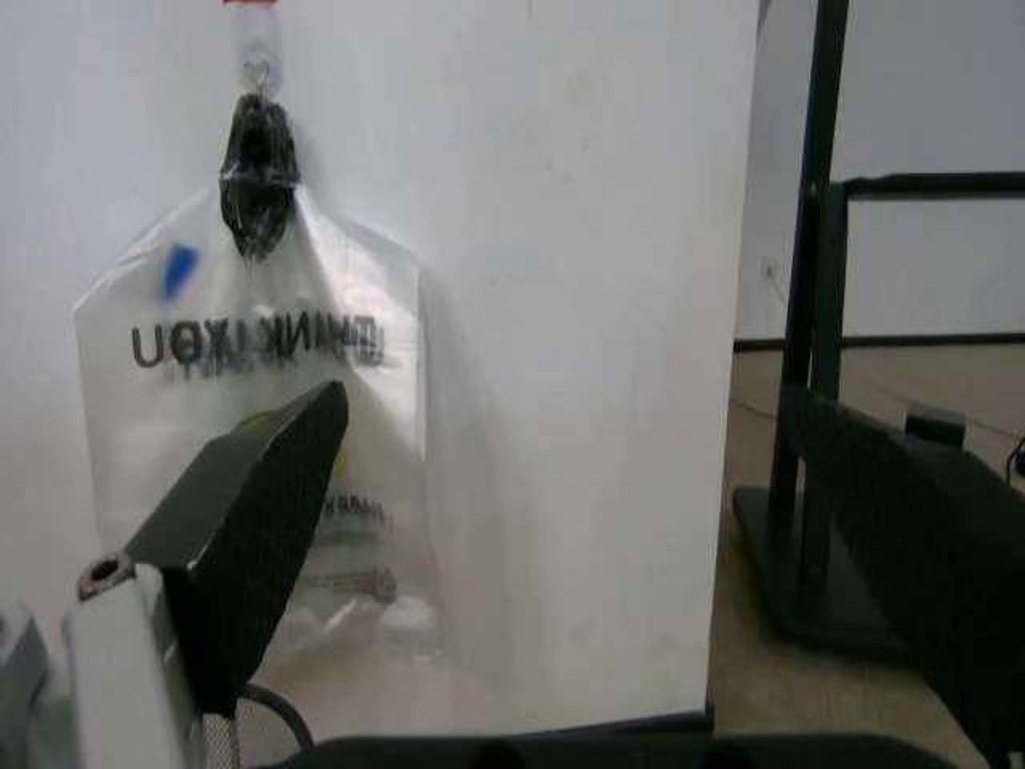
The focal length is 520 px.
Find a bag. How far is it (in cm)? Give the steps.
Position in the image: (247, 300)
Edge pixels: (82, 386), (423, 367)
Span in pixels = sqrt((423 - 82)**2 + (386 - 367)**2) = 342 px
Real span ~ 31.8 cm
Depth = focal length * real span / span in pixels = 520 * 31.8 / 342 = 48.4 cm
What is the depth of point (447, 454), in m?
0.551
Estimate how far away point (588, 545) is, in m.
0.585
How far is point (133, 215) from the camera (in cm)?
48.6
